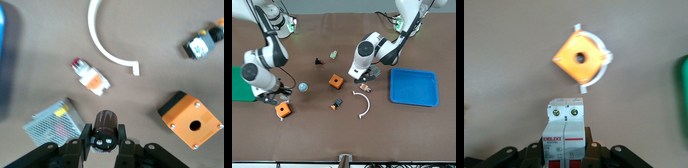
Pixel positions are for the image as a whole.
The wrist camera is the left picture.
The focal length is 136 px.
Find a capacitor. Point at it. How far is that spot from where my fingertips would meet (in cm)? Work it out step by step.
Where the fingertips would meet: at (104, 136), depth ~ 16.4 cm
Capacitor: at (105, 130), depth ~ 13.7 cm
Forward = object depth - fingertip depth = 13.7 - 16.4 = -2.7 cm
Right of the fingertips ~ 0.3 cm
Down from the fingertips ~ -1.7 cm
Straight-line distance = sqrt(forward**2 + right**2 + down**2) = sqrt((-2.7)**2 + 0.3**2 + (-1.7)**2) = 3.2 cm
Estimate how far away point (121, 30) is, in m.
0.27
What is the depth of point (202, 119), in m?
0.24
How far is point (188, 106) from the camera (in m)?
0.24
